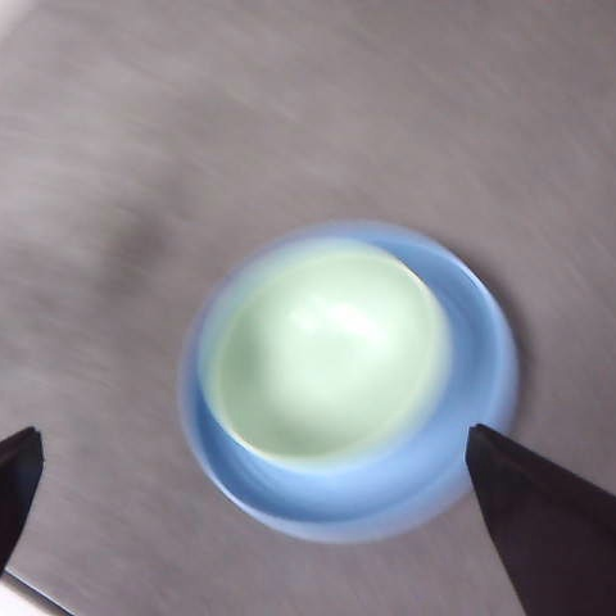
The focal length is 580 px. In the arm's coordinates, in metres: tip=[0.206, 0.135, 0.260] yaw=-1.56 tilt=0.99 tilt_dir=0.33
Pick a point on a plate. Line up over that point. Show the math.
Plate: at (411, 458)
Spot straight below the gripper: (446, 572)
Gap right in the image: about -0.009 m
Gap up in the image: about 0.059 m
Image right, in the arm's axes = (cos(yaw), sin(yaw)) = (cos(-1.56), sin(-1.56)) = (0.011, -1.000)
Image up, in the arm's axes = (-sin(yaw), cos(yaw)) = (1.000, 0.011)
Move = gap right * image right + gap up * image up = -0.009 * (0.011, -1.000) + 0.059 * (1.000, 0.011) = (0.059, 0.010) m
New position = tip + move = (0.206, 0.135) + (0.059, 0.010) = (0.265, 0.145) m
Length of the move = sqrt(0.059^2 + 0.010^2) = 0.060 m
Lined up already (within 0.02 m)? 0.060 >= 0.02, so no
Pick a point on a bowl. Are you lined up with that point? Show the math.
Bowl: at (327, 353)
Spot straight below the gripper: (446, 572)
Gap right in the image: about -0.053 m
Gap up in the image: about 0.133 m
Image right, in the arm's axes = (cos(yaw), sin(yaw)) = (cos(-1.56), sin(-1.56)) = (0.011, -1.000)
Image up, in the arm's axes = (-sin(yaw), cos(yaw)) = (1.000, 0.011)
Move = gap right * image right + gap up * image up = -0.053 * (0.011, -1.000) + 0.133 * (1.000, 0.011) = (0.132, 0.054) m
New position = tip + move = (0.206, 0.135) + (0.132, 0.054) = (0.338, 0.189) m
Length of the move = sqrt(0.132^2 + 0.054^2) = 0.143 m
Lined up (within 0.02 m)? 0.143 >= 0.02, so no
